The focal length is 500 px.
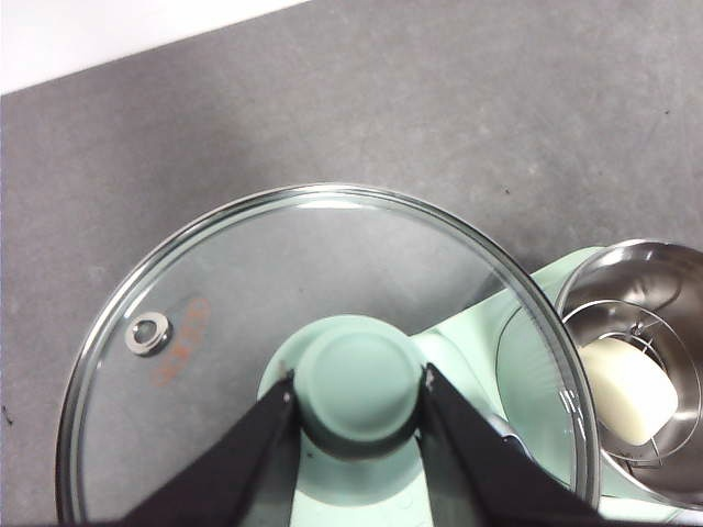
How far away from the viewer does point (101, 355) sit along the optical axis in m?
0.145

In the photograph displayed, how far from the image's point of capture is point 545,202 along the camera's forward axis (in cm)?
48.5

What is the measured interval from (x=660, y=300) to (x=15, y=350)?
48.0cm

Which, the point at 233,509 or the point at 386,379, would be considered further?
the point at 386,379

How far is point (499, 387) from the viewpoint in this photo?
360 millimetres

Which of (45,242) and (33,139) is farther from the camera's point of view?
(33,139)

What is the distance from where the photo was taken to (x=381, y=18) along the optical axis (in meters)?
0.546

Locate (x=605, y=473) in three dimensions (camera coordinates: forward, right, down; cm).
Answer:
(28.7, 14.1, 12.0)

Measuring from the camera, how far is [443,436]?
0.291 feet

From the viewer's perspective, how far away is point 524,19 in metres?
0.569

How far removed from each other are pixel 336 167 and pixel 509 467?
1.362 ft

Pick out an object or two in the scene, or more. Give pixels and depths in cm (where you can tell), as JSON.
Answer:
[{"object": "smooth bun", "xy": [626, 389], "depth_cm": 33.1}, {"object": "glass lid", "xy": [320, 363]}]

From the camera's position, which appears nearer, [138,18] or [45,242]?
[45,242]

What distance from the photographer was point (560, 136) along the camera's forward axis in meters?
0.515

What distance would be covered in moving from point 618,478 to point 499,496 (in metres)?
0.255

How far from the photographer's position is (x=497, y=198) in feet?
1.576

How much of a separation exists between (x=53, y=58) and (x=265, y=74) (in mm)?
188

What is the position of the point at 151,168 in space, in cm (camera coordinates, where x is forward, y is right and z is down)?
(44.8, -18.7, -8.6)
